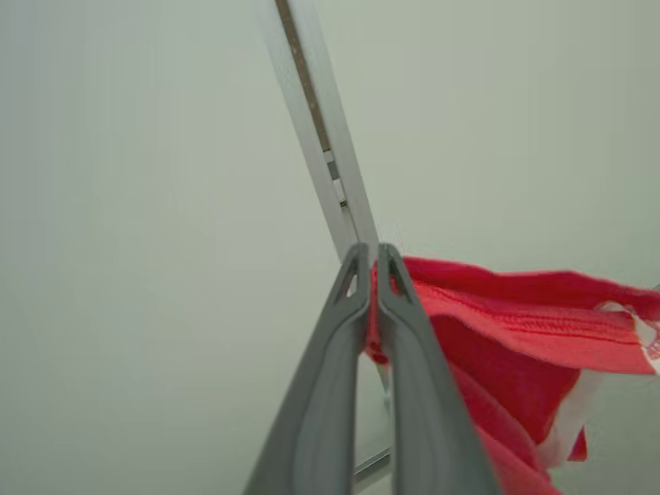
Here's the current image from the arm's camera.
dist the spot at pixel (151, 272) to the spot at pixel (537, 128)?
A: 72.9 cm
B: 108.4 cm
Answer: A
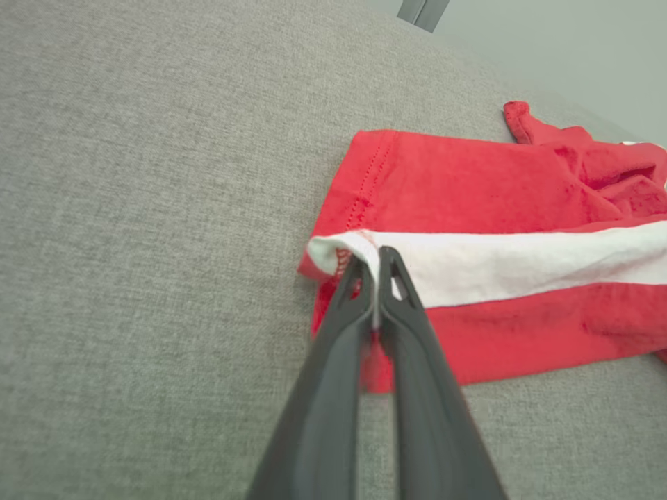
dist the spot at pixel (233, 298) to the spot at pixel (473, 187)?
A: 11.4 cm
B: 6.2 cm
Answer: A
